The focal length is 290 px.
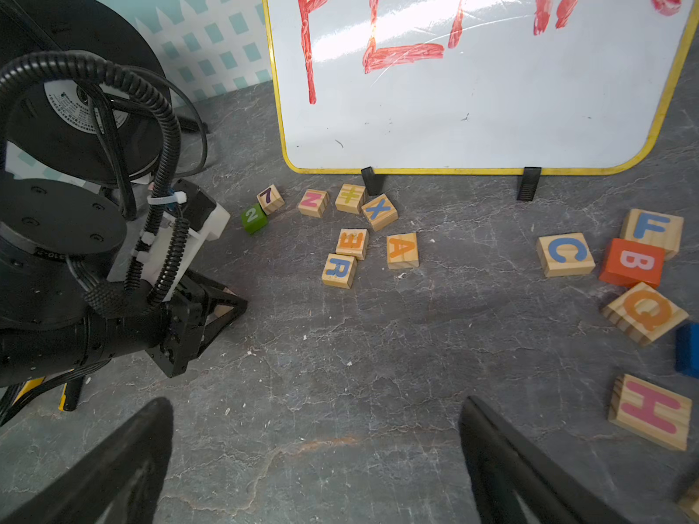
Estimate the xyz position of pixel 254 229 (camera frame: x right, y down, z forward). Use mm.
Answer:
(-129, -42, 381)

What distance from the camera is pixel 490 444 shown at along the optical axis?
86 millimetres

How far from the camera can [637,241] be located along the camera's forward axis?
25.1cm

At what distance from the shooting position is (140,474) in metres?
0.077

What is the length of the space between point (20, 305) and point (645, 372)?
38.4 centimetres

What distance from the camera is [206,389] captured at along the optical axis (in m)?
0.300

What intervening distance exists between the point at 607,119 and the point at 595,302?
0.139 m

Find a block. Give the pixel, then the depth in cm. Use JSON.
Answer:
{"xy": [402, 249], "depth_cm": 30.0}

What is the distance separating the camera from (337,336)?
0.955 ft

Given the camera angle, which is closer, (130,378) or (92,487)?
(92,487)

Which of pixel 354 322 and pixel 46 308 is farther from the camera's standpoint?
pixel 354 322

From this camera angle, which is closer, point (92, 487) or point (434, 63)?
point (92, 487)

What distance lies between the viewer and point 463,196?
32.5 centimetres

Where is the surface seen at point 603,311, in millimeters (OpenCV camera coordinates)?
(188, 34, 245)

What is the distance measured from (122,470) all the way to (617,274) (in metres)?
0.313

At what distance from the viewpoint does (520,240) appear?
289 mm

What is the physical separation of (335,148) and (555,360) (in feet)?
0.918

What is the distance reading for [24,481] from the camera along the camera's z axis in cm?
30.4
